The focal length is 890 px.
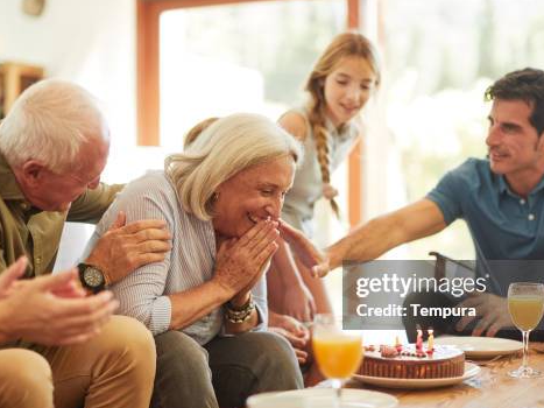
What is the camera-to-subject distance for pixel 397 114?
15.0 feet

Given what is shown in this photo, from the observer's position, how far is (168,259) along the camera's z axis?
210 cm

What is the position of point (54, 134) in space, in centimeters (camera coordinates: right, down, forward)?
(-48, -15, 197)

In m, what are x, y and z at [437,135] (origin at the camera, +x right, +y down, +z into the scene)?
(0.84, -0.34, 4.51)

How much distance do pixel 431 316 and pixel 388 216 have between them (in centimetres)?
54

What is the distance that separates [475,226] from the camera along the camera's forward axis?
10.3 feet

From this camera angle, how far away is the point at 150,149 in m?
4.06

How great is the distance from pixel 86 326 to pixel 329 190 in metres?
2.16

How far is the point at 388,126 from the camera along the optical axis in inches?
180

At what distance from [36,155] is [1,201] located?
124 millimetres

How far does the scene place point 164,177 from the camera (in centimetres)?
219

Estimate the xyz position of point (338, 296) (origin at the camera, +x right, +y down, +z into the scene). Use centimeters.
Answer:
(35, 49, 468)

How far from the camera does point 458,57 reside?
14.7 ft

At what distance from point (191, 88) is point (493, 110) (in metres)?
2.32

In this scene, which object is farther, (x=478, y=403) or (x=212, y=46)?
(x=212, y=46)

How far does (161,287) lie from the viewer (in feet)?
6.79

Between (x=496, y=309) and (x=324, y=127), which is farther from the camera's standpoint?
(x=324, y=127)

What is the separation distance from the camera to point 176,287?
2.15 metres

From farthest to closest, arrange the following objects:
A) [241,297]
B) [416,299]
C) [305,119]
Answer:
[305,119]
[416,299]
[241,297]

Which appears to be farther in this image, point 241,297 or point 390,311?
point 390,311

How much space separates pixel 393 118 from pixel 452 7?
2.03ft

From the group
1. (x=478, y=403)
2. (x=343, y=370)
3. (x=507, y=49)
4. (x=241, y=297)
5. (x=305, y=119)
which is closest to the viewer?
(x=343, y=370)

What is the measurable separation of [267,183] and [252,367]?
45 cm
